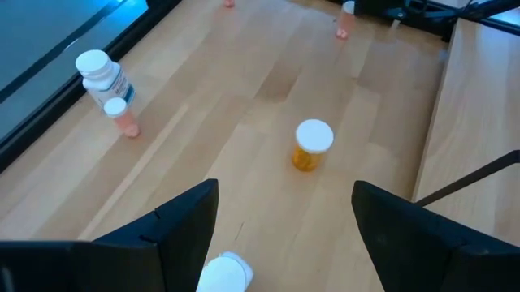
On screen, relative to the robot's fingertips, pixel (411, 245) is lower.
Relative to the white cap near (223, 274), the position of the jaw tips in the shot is higher.
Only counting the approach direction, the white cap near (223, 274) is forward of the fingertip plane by 7.7 cm.
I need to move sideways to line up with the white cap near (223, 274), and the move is 4.3 cm to the left.
